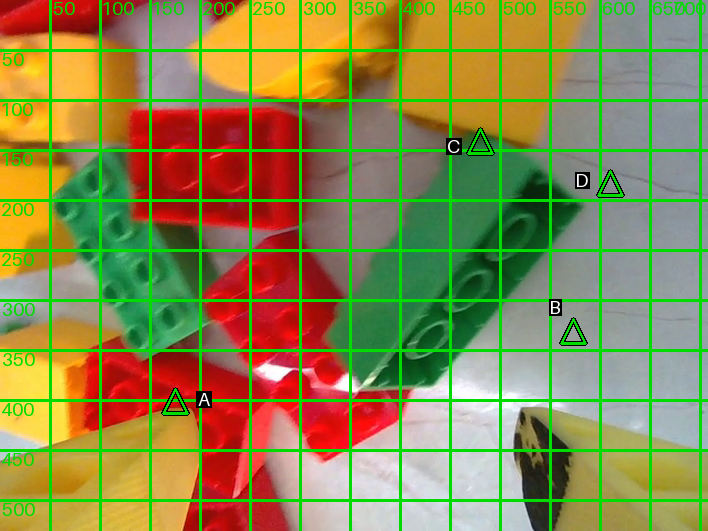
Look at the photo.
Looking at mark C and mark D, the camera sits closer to mark C.
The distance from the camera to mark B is 0.121 metres.
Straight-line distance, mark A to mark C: 0.122 metres.
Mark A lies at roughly 0.143 metres from the camera.
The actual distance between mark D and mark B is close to 0.041 metres.
